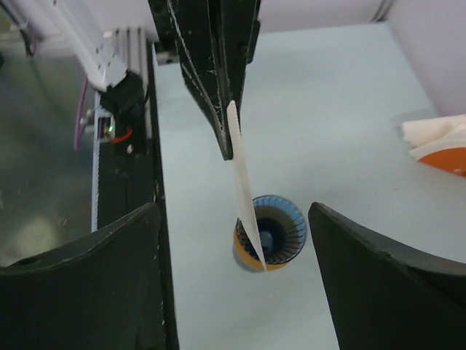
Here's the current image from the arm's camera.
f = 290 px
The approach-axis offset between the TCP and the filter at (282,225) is 13.7 cm.
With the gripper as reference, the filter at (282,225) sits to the right.
